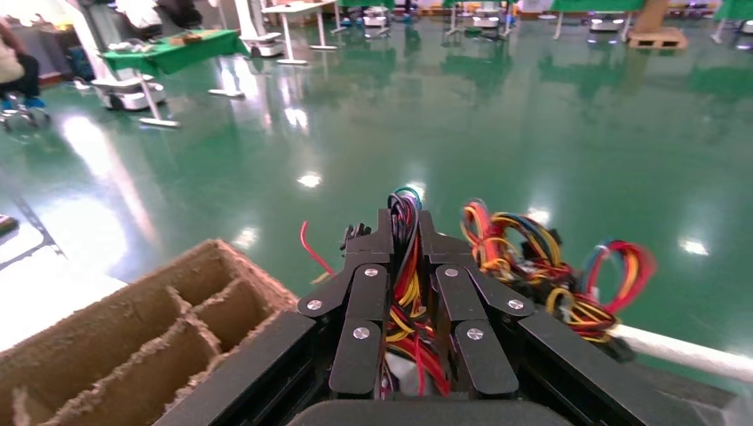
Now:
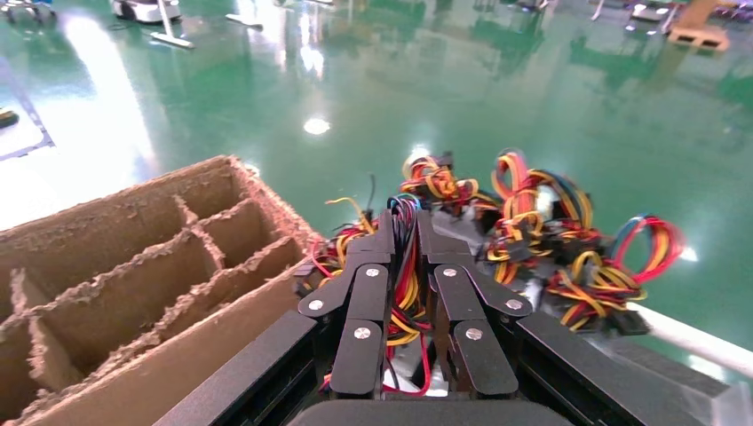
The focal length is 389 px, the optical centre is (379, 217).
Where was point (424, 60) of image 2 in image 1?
[402, 102]
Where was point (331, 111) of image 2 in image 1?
[320, 165]
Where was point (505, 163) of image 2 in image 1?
[470, 213]
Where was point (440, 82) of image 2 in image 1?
[421, 120]
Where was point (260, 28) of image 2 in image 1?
[242, 97]
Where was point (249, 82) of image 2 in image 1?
[238, 150]
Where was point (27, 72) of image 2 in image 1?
[25, 174]
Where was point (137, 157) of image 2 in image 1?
[138, 240]
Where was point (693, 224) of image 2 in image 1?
[690, 220]
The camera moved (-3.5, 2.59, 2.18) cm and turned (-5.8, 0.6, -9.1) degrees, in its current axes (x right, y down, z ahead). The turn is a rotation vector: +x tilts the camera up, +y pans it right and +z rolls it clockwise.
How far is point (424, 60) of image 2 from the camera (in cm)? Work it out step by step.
Same point in image 1: (402, 102)
Lens distortion: small
Without the rotation = (402, 102) rotated by (5.8, -0.6, 9.1) degrees = (420, 63)
Disparity in x = 420 - 424 = -4 px, too small to triangulate
Depth ~ 397.7 cm
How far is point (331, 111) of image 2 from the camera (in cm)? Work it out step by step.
Same point in image 1: (320, 165)
Lens distortion: small
Without the rotation = (320, 165) rotated by (5.8, -0.6, 9.1) degrees = (327, 115)
Disparity in x = 327 - 331 = -4 px, too small to triangulate
Depth ~ 297.6 cm
